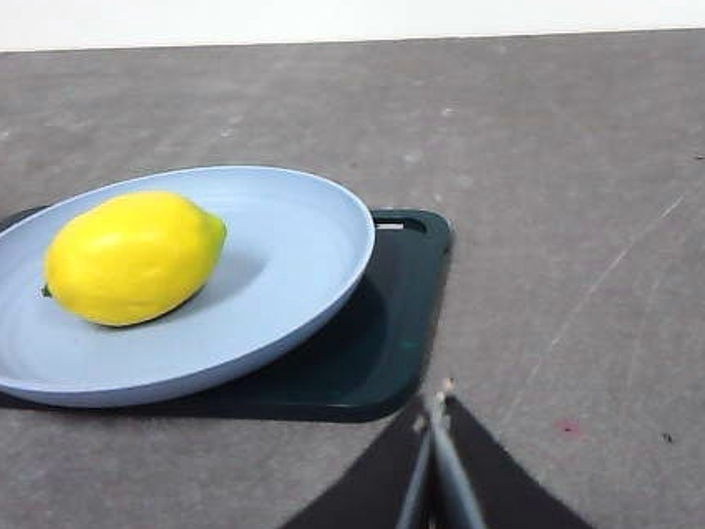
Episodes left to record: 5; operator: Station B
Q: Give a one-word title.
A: Lemon
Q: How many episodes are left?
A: 5 episodes
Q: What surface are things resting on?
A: They are on a scuffed, greyish-brown flat surface.
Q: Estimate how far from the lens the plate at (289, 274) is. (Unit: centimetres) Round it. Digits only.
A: 39
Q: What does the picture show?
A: A yellow lemon sits on a light blue plate, which rests on a dark green board, with gripper fingers at the bottom edge.
